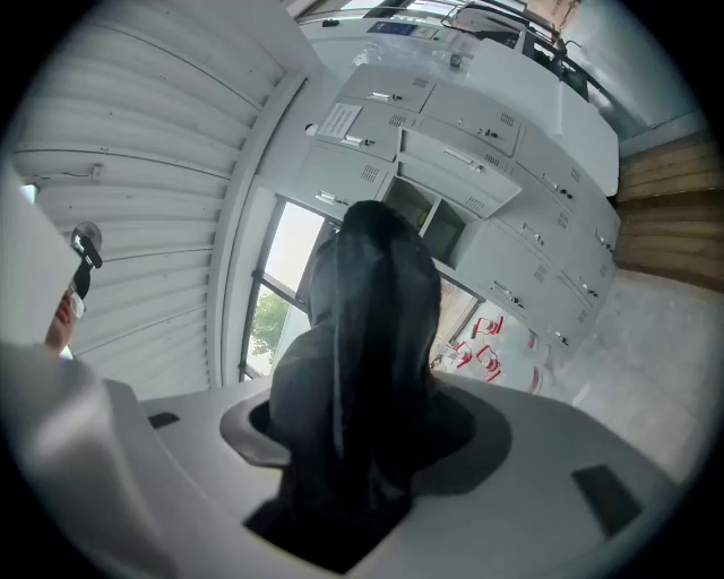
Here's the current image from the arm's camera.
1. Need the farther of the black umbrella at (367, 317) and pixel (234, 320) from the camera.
I'd go with pixel (234, 320).
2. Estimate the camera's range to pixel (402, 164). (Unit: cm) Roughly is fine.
It's about 57 centimetres away.
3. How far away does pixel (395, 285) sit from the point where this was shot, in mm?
Somewhere near 68 millimetres.
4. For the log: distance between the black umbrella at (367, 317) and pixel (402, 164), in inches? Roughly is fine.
Roughly 28 inches in a straight line.
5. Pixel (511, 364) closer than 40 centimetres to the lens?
No
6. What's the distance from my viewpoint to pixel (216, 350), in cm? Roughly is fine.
The depth is 180 centimetres.
